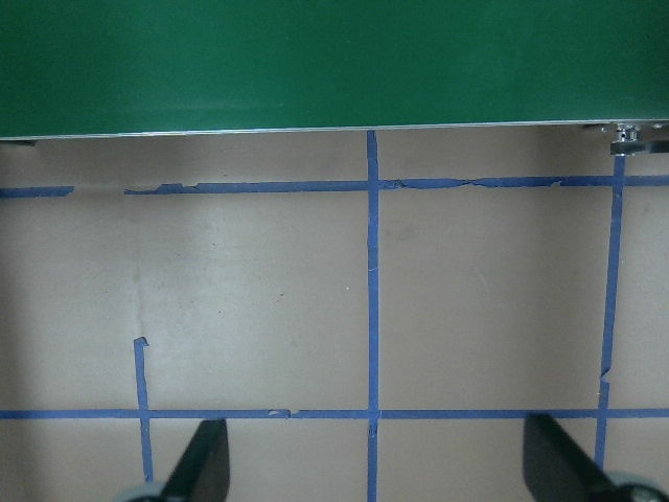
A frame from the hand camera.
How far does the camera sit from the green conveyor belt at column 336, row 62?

394 mm

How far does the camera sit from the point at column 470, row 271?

490 mm

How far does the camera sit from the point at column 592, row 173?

473 mm

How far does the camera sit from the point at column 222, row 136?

479 mm

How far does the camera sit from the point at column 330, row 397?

514 mm

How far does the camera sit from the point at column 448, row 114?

396 mm

